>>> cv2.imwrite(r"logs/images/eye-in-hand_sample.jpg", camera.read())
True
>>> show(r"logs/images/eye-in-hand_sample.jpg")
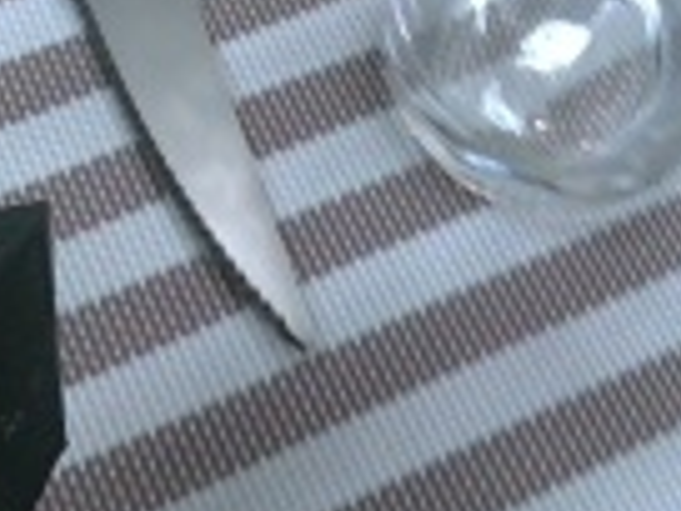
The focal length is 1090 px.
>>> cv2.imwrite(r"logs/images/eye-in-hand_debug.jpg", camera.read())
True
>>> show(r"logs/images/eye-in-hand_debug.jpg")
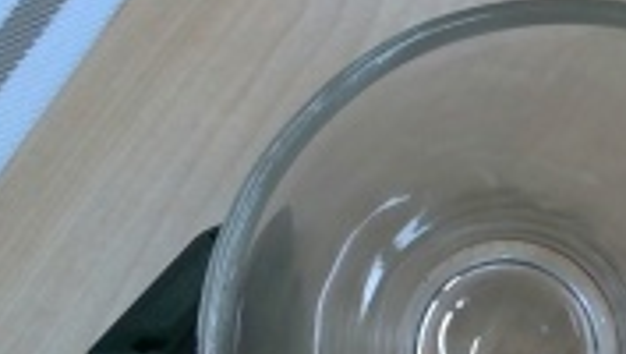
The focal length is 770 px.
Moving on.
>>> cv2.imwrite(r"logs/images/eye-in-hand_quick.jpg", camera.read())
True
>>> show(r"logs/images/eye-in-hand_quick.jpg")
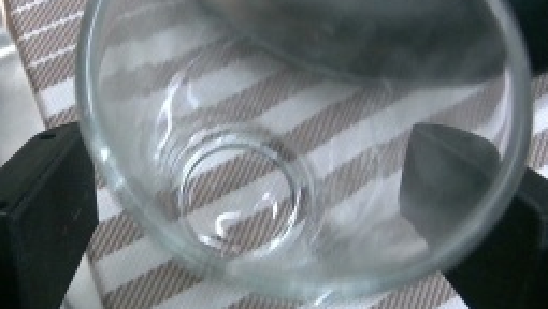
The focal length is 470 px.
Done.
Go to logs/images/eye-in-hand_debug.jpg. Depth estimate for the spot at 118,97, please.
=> 22.0 centimeters
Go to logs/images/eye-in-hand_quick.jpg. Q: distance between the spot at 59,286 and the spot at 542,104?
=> 19.2 centimeters
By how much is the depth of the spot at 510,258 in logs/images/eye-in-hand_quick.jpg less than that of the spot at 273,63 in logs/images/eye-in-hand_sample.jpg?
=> 10.5 centimeters
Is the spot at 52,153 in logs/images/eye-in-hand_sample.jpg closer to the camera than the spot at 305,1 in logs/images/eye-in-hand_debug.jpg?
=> yep
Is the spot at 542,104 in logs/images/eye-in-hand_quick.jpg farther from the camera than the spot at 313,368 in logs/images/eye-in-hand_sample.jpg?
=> yep
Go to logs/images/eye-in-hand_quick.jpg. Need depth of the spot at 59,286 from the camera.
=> 7.7 centimeters
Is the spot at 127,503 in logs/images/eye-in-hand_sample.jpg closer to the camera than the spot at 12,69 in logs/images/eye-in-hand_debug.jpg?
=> yep
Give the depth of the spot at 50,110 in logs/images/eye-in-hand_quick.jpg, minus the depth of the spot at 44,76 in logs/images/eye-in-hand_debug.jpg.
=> -6.1 centimeters
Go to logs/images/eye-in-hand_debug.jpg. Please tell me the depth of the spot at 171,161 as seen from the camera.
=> 21.2 centimeters
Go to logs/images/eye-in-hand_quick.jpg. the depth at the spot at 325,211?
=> 16.9 centimeters
